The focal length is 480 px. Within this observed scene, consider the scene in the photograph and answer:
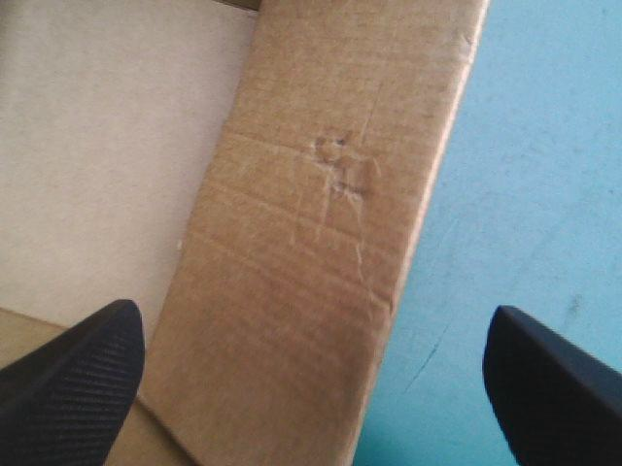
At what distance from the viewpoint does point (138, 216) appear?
244 millimetres

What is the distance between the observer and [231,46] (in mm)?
243

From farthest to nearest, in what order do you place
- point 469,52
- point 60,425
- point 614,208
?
point 614,208 → point 469,52 → point 60,425

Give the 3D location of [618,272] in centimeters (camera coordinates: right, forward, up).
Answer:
(15.2, 23.8, -3.0)

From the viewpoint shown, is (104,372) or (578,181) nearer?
(104,372)

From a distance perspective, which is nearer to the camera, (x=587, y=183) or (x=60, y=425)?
(x=60, y=425)

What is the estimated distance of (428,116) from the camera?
14.3 centimetres

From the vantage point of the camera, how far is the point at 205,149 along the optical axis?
0.243 meters

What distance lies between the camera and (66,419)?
8.8 centimetres

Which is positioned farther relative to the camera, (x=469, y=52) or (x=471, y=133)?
(x=471, y=133)

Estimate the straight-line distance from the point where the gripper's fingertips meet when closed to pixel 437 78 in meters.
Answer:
0.084

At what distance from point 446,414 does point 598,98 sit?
173 millimetres

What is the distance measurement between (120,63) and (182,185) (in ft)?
0.226

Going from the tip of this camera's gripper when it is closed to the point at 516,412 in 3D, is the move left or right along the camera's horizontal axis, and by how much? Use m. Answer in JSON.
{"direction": "right", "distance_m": 0.044}

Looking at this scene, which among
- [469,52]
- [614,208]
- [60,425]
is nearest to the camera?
[60,425]

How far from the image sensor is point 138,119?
0.800ft

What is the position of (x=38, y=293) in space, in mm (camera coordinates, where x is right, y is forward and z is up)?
(-137, 244, -42)

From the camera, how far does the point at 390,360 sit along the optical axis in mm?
239

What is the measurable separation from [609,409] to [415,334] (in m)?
0.166

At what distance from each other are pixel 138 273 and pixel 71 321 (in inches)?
1.64

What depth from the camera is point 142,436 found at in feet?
0.613

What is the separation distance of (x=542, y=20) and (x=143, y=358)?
0.775ft

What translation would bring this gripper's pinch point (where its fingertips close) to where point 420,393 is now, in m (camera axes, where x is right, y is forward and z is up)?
(0.053, 0.117, -0.059)

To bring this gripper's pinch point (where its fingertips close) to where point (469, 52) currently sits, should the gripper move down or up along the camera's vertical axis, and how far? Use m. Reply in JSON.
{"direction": "up", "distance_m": 0.078}

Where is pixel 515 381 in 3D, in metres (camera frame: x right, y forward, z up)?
(0.045, 0.107, -0.038)

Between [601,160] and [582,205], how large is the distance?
0.024m

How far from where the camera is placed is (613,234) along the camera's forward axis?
0.238m
